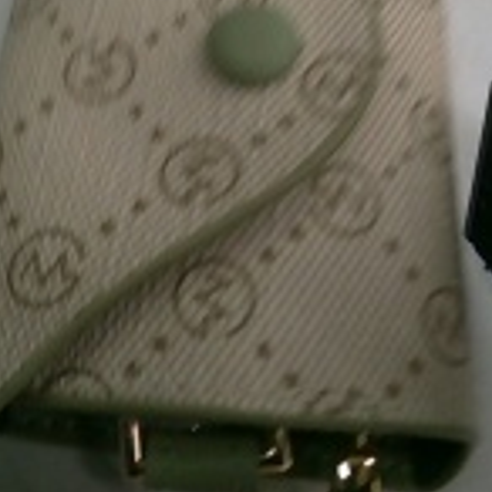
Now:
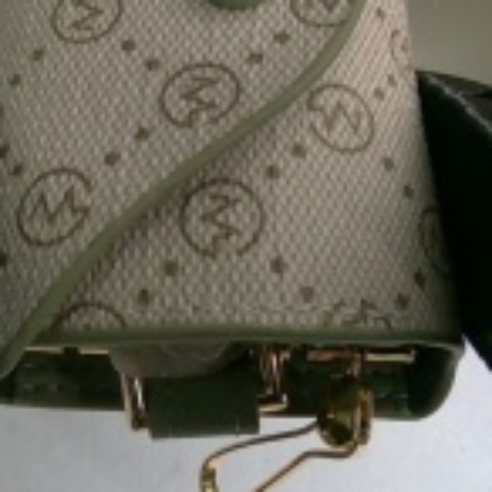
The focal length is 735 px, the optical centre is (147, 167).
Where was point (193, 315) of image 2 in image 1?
moved
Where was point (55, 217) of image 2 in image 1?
moved
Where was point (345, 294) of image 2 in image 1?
moved
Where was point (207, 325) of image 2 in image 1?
moved
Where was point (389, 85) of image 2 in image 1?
moved
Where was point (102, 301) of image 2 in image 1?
moved
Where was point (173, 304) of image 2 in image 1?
moved
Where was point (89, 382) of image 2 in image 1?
on the gripper
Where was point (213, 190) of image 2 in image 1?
moved
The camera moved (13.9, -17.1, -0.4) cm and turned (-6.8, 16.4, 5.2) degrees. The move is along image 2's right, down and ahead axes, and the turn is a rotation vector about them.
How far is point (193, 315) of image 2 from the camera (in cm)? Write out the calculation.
Same point in image 1: it moved, so can't triangulate
Depth ≈ 7.8 cm
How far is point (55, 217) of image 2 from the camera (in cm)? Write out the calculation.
Same point in image 1: it moved, so can't triangulate
Depth ≈ 8.4 cm
